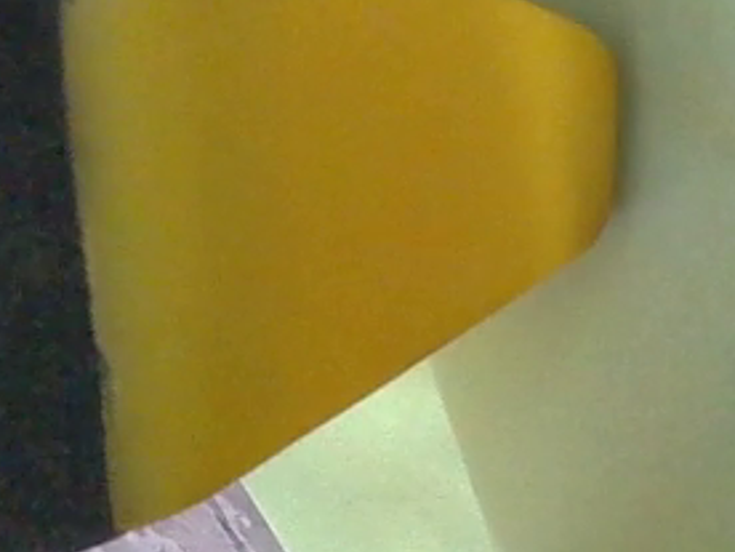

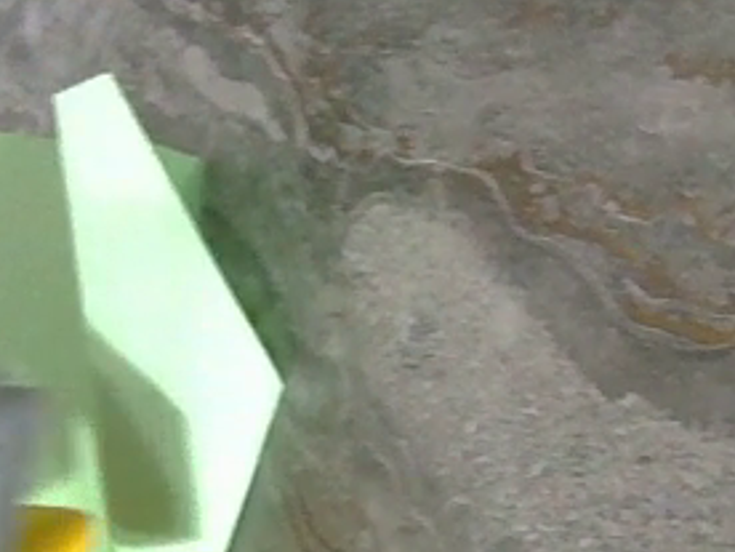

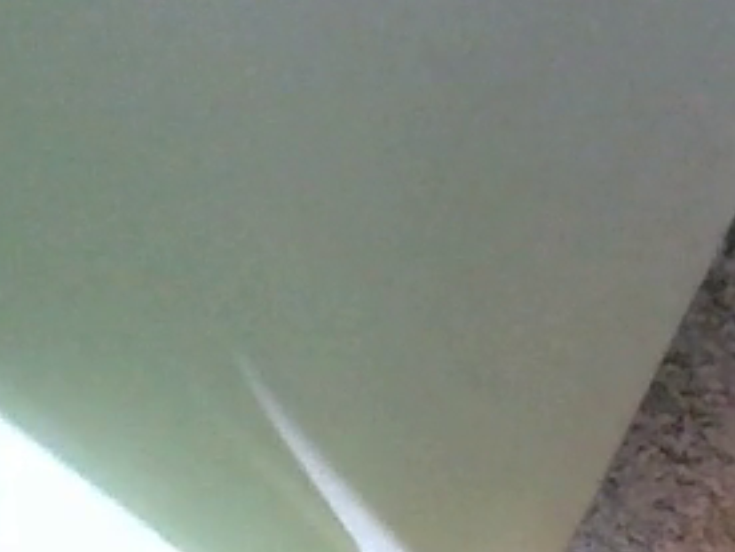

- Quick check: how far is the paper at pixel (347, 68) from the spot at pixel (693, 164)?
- roughly 3.1 cm
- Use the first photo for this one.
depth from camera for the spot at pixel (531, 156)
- roughly 6.8 cm
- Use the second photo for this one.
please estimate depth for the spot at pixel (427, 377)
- roughly 26.2 cm
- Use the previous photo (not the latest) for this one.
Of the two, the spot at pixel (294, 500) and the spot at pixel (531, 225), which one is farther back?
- the spot at pixel (294, 500)
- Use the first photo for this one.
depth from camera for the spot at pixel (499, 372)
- roughly 9.2 cm
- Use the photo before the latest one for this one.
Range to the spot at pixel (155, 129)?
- roughly 37.7 cm
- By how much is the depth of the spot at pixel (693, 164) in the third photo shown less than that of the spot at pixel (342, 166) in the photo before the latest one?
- 22.2 cm
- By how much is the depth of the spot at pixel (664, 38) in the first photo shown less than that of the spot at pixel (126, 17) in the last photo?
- 2.9 cm
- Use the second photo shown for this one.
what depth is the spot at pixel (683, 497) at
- roughly 20.2 cm
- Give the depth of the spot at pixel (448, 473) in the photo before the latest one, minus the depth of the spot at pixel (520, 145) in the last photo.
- 17.2 cm
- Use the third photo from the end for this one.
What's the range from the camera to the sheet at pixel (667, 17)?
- roughly 7.1 cm
